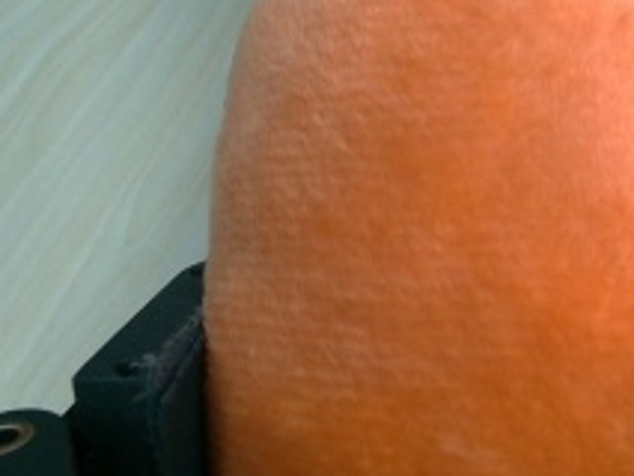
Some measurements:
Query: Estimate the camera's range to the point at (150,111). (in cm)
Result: 34.5 centimetres
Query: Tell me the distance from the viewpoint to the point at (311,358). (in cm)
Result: 6.5 centimetres
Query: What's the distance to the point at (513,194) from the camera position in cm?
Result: 5.9 centimetres
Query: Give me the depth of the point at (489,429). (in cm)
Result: 5.8 centimetres
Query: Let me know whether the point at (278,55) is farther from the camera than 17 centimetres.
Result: No
